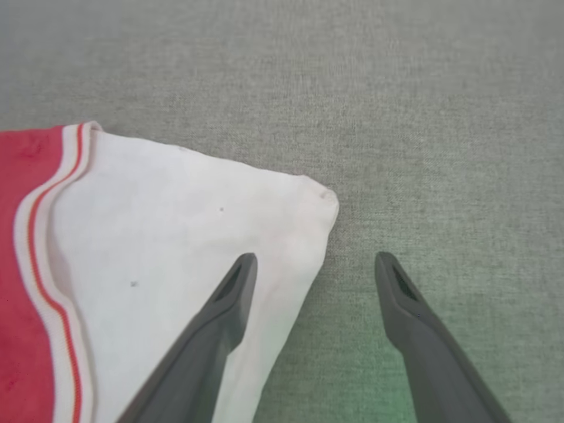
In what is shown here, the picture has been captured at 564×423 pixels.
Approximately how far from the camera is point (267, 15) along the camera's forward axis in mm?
194

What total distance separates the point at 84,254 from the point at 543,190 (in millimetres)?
214

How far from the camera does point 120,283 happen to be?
12.5 cm

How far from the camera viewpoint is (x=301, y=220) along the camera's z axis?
0.411 ft

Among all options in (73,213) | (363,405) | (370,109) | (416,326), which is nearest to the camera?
(416,326)

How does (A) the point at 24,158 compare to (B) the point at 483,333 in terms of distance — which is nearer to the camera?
(B) the point at 483,333

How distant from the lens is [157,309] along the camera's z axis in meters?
0.120

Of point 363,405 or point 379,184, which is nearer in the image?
point 363,405

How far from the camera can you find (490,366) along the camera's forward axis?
0.110 metres

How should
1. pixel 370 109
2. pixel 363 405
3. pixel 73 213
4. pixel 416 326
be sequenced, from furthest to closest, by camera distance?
1. pixel 370 109
2. pixel 73 213
3. pixel 363 405
4. pixel 416 326

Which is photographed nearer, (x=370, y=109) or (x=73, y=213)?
(x=73, y=213)

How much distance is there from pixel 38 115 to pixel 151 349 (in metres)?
0.153

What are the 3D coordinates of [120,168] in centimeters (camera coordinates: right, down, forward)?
(-7.3, -1.9, 14.0)

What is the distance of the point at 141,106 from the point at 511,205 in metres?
0.201

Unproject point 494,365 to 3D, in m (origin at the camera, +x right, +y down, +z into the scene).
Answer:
(0.086, 0.063, 0.110)

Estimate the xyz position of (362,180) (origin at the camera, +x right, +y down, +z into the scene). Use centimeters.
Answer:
(4.0, -1.5, 14.1)

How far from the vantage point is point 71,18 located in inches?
8.41

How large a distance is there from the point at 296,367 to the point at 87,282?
0.092m

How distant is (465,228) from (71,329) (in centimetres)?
17.2

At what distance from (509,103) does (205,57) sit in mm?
179

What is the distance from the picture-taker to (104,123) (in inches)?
6.62

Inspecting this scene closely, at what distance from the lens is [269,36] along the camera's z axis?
0.184 metres

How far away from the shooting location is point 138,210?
0.134m
